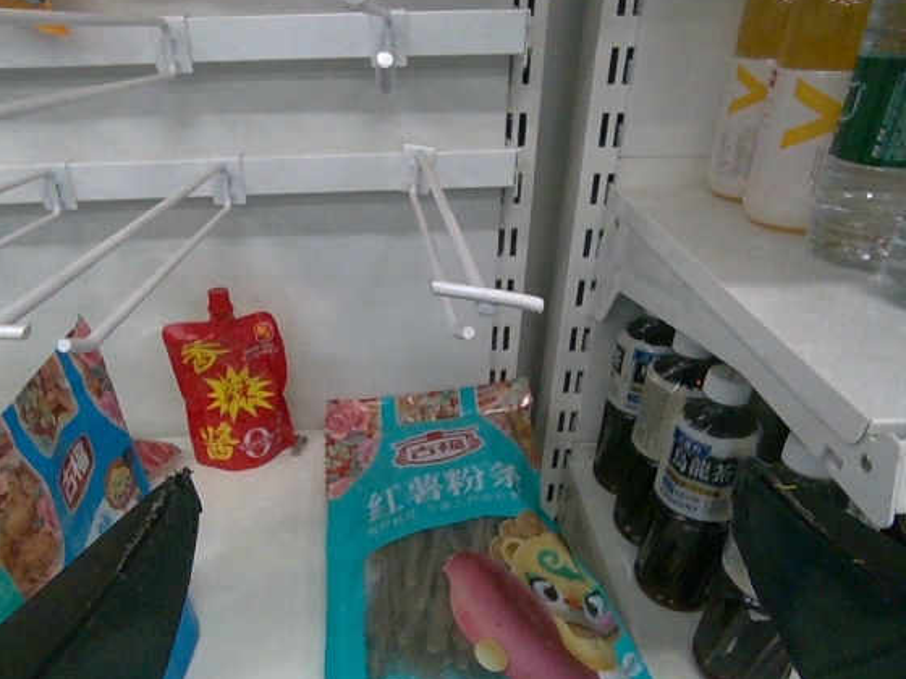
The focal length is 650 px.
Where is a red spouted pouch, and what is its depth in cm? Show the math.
Position in the image: (228, 359)
Edges: (181, 392), (285, 363)
Size in the image = sqrt((285 - 181)^2 + (392 - 363)^2) = 108 px
Physical size: about 9.3 cm
Distance = focal length * physical size / size in the image = 650 * 9.3 / 108 = 56.0 cm
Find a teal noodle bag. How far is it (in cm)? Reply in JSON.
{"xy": [469, 618], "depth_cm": 40.6}
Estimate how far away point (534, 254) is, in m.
0.610
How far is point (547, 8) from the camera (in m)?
0.490
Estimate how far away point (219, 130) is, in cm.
49.8
